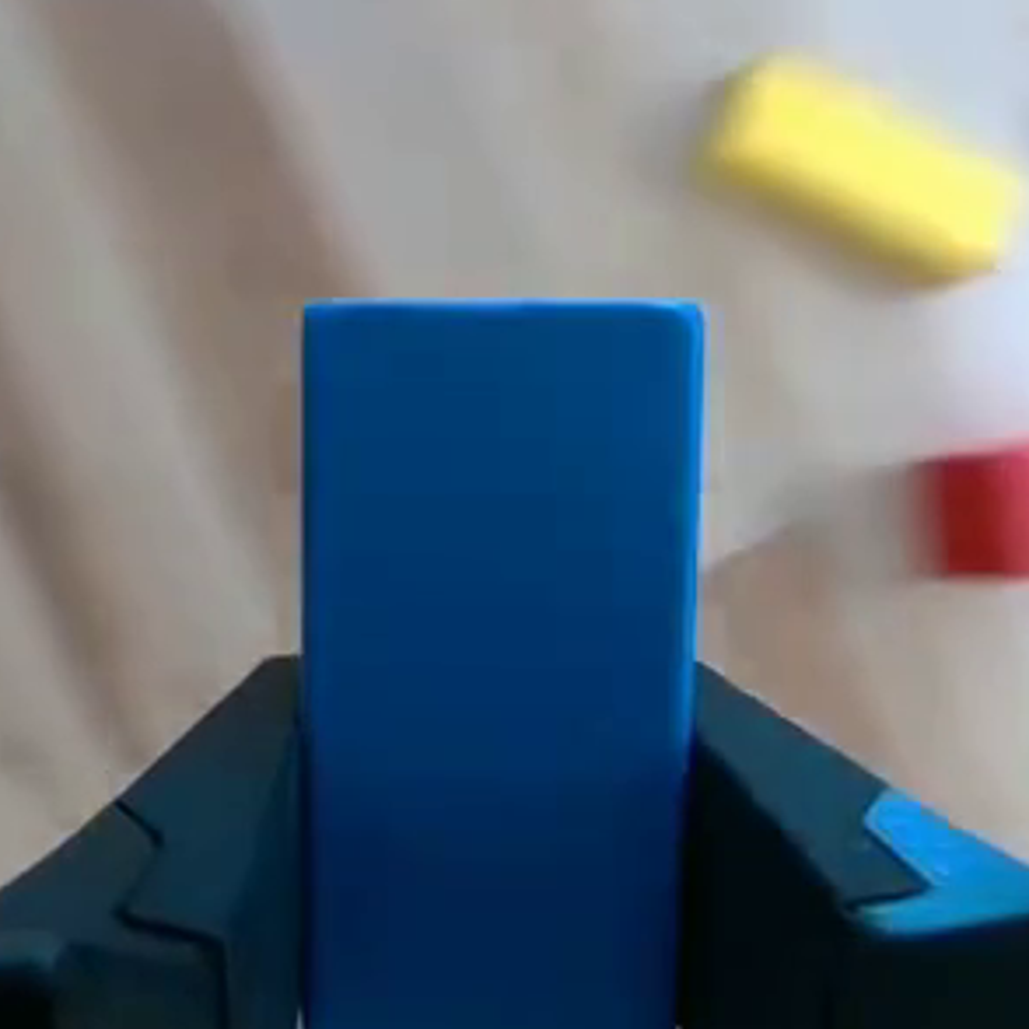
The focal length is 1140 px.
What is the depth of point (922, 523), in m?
0.273
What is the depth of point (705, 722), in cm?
8.8
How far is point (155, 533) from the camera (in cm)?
23.3
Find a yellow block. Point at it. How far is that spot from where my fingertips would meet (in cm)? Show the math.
Where the fingertips would meet: pixel (464, 702), depth ≈ 10.9 cm
Yellow block: pixel (817, 141), depth ≈ 25.2 cm
Ahead = object depth - fingertip depth = 25.2 - 10.9 = 14.3 cm
Right of the fingertips ≈ 9.3 cm
Down from the fingertips ≈ -10.1 cm
Straight-line distance = √(ahead² + right² + down²) = √(14.3² + 9.3² + (-10.1)²) = 19.8 cm
